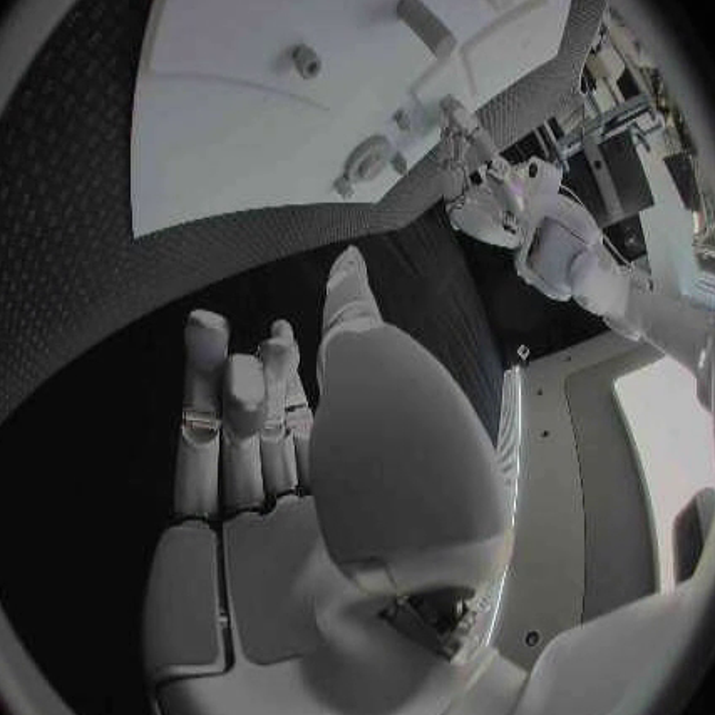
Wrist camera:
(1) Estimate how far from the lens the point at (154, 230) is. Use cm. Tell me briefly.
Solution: 11.9 centimeters.
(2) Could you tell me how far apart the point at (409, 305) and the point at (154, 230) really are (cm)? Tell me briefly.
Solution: ~130.2 centimeters
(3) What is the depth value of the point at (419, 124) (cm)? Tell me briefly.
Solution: Close to 22.4 centimeters.
